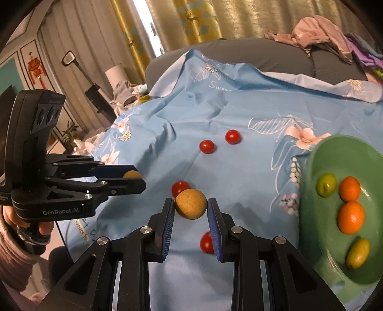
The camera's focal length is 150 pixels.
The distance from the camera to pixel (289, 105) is 0.32 meters.
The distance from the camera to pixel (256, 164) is 0.23 meters.
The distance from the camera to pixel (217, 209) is 0.10 meters.
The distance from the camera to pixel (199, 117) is 0.33 meters.
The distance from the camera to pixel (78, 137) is 1.84 meters.
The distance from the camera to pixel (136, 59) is 0.93 meters.
